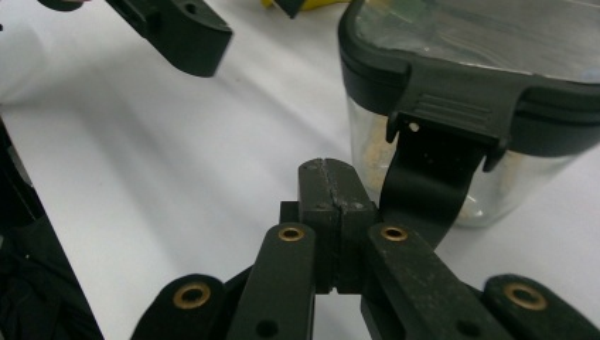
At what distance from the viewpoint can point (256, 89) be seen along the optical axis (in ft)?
0.67

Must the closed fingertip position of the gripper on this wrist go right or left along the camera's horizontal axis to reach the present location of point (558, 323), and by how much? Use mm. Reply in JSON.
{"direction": "right", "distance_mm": 31}

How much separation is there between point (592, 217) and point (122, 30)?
0.35 m

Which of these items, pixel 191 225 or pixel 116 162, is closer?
pixel 191 225

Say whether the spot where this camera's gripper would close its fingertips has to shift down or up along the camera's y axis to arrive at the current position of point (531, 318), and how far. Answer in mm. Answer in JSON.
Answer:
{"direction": "down", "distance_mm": 17}

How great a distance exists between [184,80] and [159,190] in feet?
0.29

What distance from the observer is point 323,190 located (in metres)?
0.08

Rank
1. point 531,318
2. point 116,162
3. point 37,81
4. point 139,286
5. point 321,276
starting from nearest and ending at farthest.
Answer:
point 531,318, point 321,276, point 139,286, point 116,162, point 37,81

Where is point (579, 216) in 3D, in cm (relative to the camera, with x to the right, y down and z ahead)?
(11.8, 2.0, 12.8)

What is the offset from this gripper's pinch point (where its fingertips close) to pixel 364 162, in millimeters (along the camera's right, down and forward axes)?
(25, -10, 46)

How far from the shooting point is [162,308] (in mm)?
50

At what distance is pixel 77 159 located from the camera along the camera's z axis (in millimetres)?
209

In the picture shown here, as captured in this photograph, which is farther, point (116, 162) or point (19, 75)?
point (19, 75)

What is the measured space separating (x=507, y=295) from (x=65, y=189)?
238 millimetres

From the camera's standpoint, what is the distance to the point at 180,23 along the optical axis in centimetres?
8.3

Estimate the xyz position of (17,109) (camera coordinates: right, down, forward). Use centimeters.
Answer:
(-22.8, -4.8, 24.7)

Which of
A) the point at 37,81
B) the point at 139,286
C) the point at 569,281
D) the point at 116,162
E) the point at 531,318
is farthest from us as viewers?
the point at 37,81

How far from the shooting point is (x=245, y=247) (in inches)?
6.08

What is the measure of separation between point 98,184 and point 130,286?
2.95 inches

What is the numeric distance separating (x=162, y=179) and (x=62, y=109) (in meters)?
0.12

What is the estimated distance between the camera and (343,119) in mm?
178

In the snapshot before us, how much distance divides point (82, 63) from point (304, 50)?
0.635 feet

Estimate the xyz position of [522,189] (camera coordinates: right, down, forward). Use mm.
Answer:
(100, 9, 136)

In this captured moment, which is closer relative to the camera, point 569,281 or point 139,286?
point 569,281

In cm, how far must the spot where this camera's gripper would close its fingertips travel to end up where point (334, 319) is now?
6.0

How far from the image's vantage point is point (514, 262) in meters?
0.13

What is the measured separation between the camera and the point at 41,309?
0.21m
